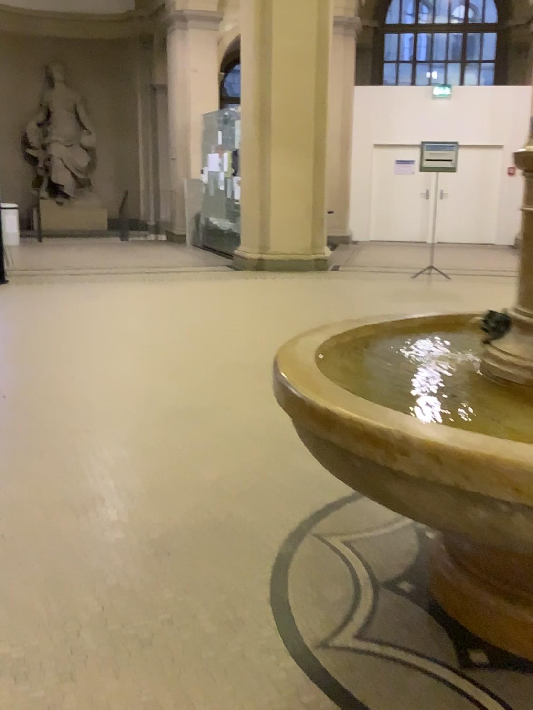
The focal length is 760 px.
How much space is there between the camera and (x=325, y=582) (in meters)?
2.63

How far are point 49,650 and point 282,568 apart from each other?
0.72 m

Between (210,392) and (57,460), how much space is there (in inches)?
48.7

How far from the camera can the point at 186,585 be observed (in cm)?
261

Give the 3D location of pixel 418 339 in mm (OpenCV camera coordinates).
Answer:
(612, -65, 3049)

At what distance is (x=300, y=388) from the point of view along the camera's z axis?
2.09 m

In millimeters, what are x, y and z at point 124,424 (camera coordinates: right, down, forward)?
(-764, 376, 4175)

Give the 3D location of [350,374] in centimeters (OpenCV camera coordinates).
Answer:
(28, 7, 254)

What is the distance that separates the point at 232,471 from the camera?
11.8 ft

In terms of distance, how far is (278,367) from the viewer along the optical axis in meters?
2.32

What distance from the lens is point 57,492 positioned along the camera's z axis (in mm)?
3350

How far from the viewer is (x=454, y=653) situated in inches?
88.9

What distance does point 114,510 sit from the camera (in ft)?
10.4

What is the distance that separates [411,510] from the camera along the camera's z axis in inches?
73.1

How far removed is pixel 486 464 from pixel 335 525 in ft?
4.96
